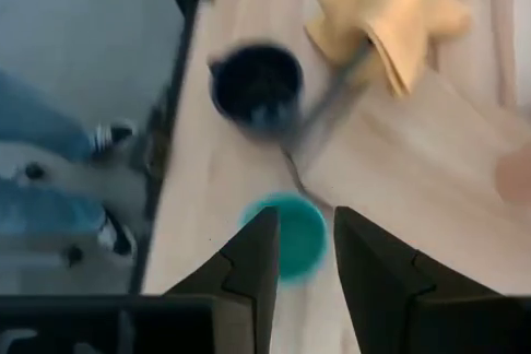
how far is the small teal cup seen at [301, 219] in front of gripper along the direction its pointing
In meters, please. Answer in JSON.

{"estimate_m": 0.195}

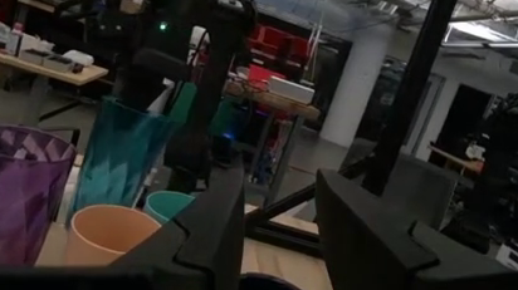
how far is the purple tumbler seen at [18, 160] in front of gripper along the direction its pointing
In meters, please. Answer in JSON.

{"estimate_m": 0.204}

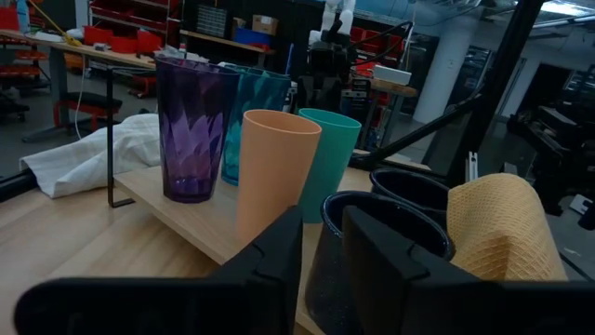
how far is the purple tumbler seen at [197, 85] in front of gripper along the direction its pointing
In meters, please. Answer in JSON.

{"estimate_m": 0.222}

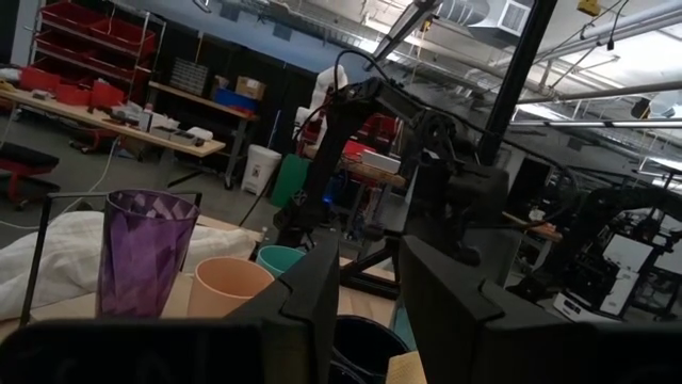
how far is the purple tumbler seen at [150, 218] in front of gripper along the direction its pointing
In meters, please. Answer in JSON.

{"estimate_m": 0.207}

